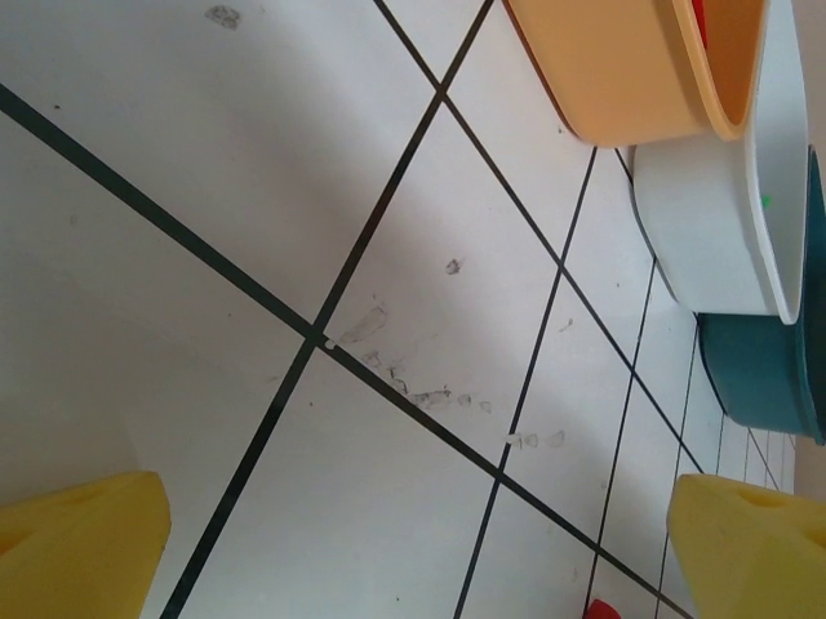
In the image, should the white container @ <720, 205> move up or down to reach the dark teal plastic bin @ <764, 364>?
Down.
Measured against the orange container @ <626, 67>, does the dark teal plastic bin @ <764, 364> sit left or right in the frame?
Right.
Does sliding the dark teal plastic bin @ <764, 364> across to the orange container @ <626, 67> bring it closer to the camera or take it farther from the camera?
Closer.
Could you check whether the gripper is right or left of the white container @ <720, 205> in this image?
Left.
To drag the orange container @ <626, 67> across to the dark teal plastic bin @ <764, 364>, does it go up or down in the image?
Down.
